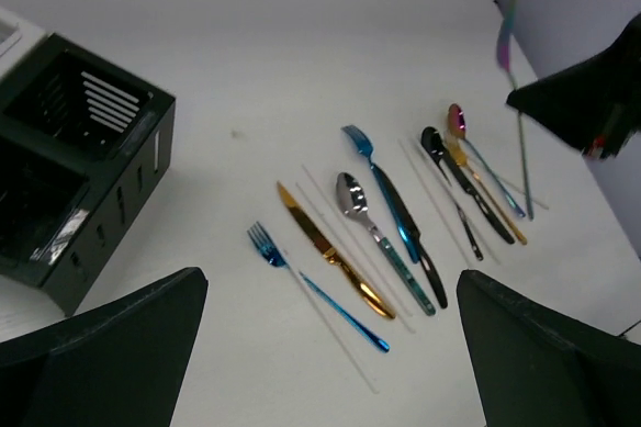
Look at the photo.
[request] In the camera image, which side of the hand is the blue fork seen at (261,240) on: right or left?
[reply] Left
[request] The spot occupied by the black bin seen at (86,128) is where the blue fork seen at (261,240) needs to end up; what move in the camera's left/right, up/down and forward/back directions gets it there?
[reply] Left 16.7 centimeters, up 11.4 centimeters, back 5.5 centimeters
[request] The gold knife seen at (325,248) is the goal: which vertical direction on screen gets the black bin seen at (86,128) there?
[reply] Down
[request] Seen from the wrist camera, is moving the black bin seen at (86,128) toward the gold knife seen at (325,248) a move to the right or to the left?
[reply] Right
